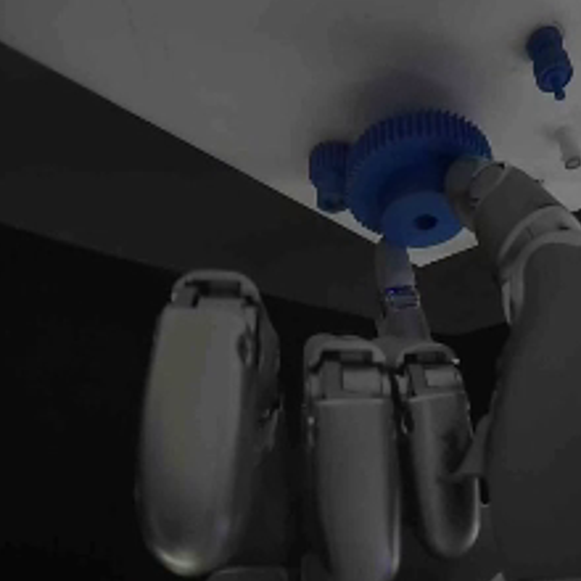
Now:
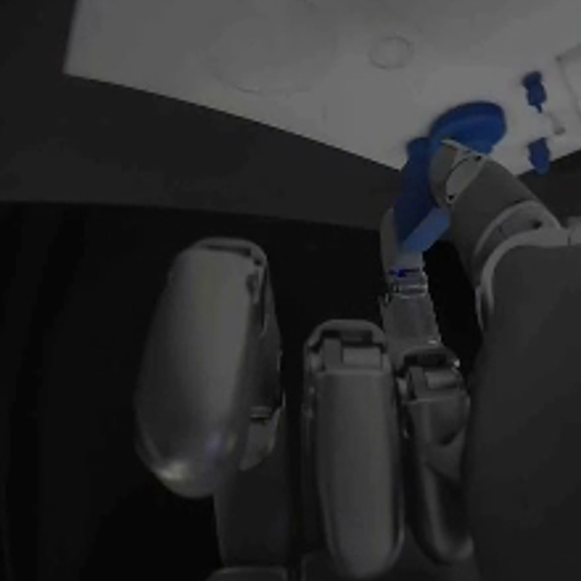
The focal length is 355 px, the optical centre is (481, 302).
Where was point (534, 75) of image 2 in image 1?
[552, 33]
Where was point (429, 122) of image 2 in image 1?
[351, 108]
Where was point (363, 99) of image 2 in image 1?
[213, 15]
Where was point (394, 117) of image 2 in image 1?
[283, 80]
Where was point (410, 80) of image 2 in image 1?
out of view
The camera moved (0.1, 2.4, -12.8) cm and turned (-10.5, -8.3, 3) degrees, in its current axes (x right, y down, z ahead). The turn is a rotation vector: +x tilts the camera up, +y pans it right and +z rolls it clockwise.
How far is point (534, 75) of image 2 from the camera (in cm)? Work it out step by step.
In image 1: (552, 33)
Lens distortion: too large to triangulate
Depth by eye ~ 22.2 cm
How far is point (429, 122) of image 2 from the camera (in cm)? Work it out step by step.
In image 1: (351, 108)
Lens distortion: too large to triangulate
Depth by eye ~ 25.2 cm
